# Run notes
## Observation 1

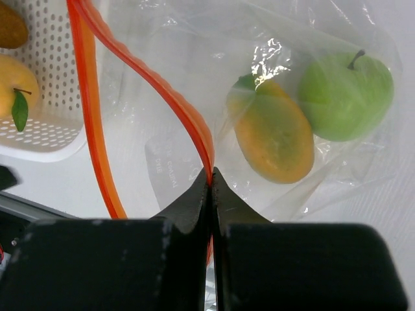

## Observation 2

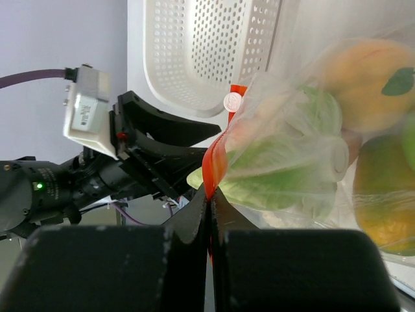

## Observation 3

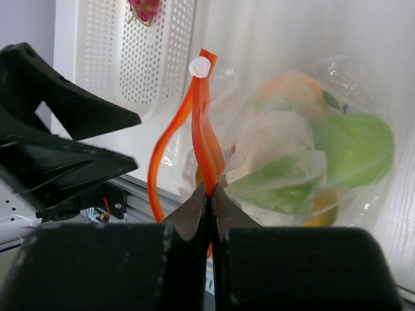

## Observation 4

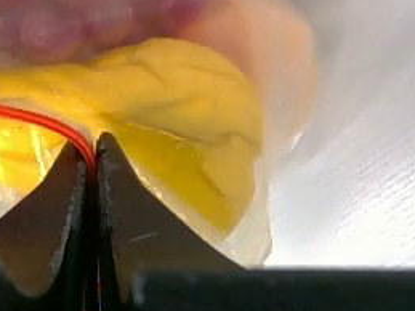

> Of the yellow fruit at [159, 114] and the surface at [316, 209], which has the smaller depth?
the yellow fruit at [159, 114]
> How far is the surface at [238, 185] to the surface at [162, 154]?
0.9 inches
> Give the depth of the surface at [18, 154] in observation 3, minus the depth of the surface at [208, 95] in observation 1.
-5.2 inches
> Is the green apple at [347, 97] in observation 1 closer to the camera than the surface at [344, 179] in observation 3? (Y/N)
Y
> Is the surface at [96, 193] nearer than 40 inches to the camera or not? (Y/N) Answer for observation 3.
Y
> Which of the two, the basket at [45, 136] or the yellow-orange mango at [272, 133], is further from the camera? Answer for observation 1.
the basket
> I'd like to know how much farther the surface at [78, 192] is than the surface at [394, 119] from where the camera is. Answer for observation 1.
3.9 inches
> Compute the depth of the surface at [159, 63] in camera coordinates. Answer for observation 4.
6.3 inches
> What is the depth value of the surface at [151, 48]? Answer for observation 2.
18.5 inches
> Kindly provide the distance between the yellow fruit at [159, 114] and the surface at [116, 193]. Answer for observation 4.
2.0 inches
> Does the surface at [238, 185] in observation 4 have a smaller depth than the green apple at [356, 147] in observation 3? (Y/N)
Y
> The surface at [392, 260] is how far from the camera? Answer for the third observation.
12.8 inches
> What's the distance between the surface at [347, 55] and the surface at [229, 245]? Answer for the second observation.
12.1 inches
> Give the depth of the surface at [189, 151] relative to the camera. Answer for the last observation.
6.3 inches
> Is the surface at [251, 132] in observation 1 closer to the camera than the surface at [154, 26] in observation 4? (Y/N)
N
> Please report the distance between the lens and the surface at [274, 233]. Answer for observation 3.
1.4 inches
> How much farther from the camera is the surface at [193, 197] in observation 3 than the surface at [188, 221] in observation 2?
1.1 inches
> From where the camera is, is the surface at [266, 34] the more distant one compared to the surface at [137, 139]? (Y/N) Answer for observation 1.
N
